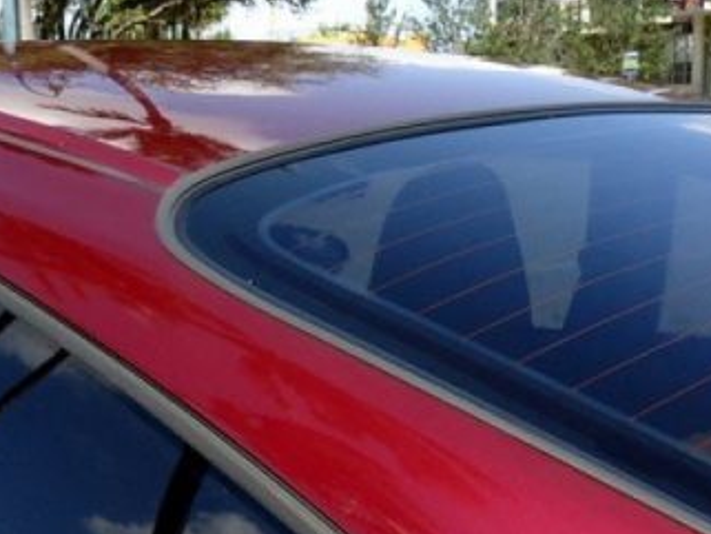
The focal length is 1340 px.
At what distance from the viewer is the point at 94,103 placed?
66.3 inches

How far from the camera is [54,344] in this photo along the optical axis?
121 centimetres

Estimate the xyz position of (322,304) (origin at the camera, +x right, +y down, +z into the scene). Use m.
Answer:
(-0.03, 0.03, 1.23)

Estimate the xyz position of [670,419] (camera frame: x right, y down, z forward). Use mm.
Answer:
(273, 135, 1204)

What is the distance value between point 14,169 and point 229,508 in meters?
0.50

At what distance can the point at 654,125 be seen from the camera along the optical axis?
78.1 inches

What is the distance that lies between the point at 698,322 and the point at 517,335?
0.24m

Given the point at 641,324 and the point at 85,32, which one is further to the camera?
the point at 85,32

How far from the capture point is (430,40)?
34408 millimetres

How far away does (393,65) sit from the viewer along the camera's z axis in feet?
7.03

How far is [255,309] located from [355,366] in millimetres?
114

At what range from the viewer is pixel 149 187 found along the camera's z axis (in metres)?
1.35

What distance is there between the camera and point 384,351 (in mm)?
1166

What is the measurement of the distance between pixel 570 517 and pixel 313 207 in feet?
1.76

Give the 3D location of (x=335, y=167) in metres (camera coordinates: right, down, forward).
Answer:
(-0.02, -0.11, 1.53)

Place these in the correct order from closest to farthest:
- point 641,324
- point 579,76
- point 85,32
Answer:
point 641,324, point 579,76, point 85,32

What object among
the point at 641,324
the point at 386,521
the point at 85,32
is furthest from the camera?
the point at 85,32

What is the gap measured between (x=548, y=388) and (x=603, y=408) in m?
0.05

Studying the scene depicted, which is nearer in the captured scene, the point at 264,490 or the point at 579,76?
the point at 264,490

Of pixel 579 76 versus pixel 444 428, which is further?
pixel 579 76

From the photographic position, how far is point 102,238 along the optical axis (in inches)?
49.9

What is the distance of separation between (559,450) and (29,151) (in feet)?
2.22

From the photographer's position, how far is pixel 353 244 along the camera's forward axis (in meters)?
1.38
